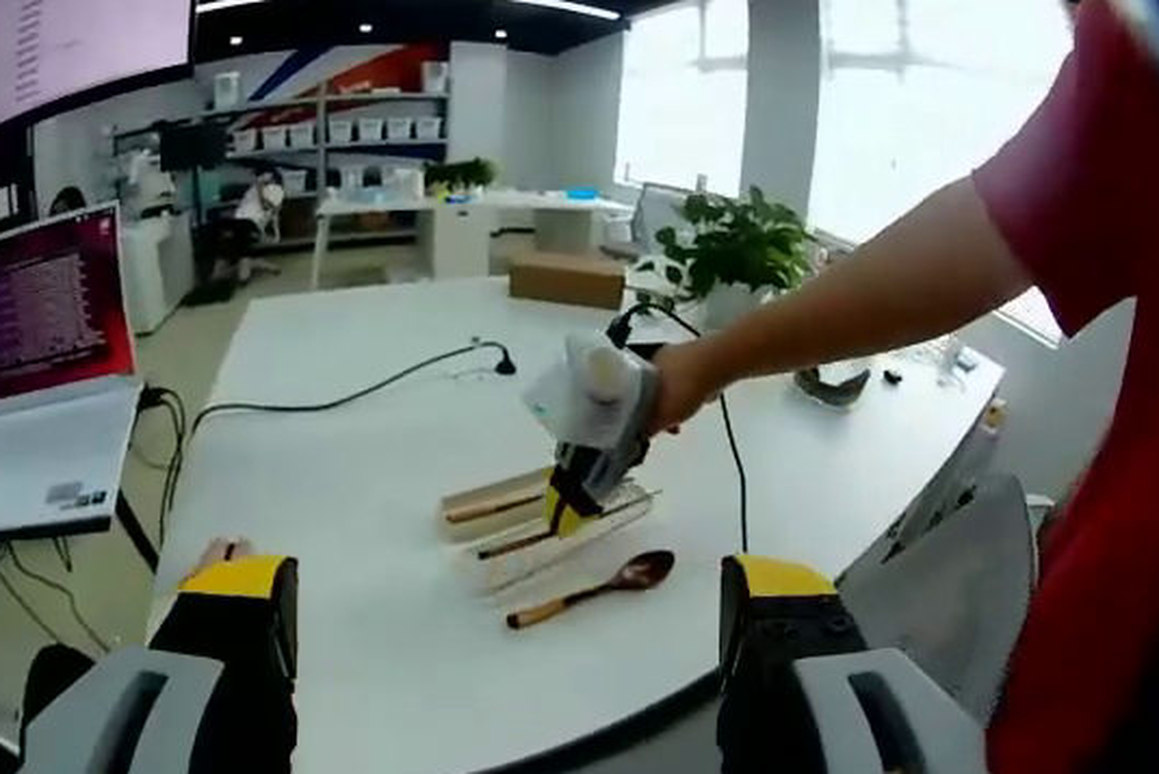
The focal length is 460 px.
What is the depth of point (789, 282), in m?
1.030
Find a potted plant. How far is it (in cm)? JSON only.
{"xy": [741, 250], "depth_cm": 101.2}
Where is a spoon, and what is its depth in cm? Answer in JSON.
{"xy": [644, 573], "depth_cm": 41.1}
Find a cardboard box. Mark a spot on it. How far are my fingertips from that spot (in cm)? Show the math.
Where the fingertips would meet: at (518, 529), depth ~ 12.4 cm
Cardboard box: at (544, 276), depth ~ 117.2 cm
Ahead = object depth - fingertip depth = 117.2 - 12.4 = 104.8 cm
Right of the fingertips ~ 4.7 cm
Down from the fingertips ~ -24.6 cm
Distance = sqrt(ahead**2 + right**2 + down**2) = sqrt(104.8**2 + 4.7**2 + (-24.6)**2) = 107.8 cm
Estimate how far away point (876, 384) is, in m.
0.854
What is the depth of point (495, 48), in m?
5.149
